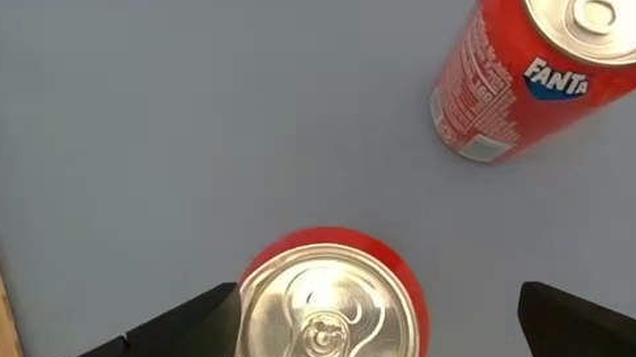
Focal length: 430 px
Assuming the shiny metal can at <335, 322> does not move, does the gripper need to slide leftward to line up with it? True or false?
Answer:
true
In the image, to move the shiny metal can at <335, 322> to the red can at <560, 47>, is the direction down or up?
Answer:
up
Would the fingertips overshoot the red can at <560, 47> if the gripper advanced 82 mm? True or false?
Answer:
true
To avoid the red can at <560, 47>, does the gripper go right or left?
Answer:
left
